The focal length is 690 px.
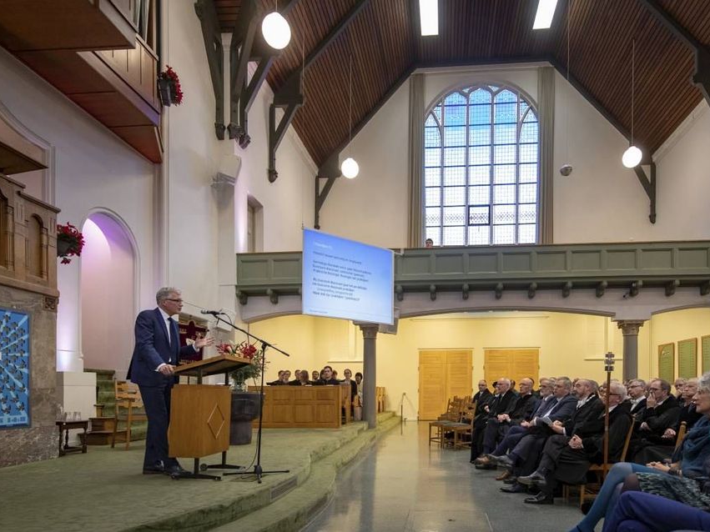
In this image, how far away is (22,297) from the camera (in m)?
5.19

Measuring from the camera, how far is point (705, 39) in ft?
44.2

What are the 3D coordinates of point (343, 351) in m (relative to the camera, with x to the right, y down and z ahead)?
(-0.34, 2.45, 19.82)

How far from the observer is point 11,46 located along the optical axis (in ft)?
23.2

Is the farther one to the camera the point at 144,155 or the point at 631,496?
the point at 144,155

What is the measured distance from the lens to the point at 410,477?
295 inches

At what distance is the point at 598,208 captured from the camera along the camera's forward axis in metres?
18.9

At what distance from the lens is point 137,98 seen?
8553 mm

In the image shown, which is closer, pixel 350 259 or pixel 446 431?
pixel 350 259

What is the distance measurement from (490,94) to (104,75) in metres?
14.3

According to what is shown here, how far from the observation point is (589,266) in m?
13.3

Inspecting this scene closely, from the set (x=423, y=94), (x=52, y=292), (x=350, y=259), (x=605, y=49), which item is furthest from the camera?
(x=423, y=94)

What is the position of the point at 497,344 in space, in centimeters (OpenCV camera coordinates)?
(398, 220, 1952)

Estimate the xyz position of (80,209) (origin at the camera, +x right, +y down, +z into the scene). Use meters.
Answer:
(-3.43, -0.70, 8.53)

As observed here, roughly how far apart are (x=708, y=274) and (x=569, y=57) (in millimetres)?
7978

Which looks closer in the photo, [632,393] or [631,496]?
[631,496]

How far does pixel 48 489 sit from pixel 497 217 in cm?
1676

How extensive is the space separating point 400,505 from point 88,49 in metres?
5.37

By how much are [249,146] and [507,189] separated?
8439 millimetres

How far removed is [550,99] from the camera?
19.3 m

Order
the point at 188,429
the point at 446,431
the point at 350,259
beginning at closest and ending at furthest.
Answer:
the point at 188,429 → the point at 350,259 → the point at 446,431

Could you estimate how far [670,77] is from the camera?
15.0m

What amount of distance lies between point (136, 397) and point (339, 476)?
2404 millimetres
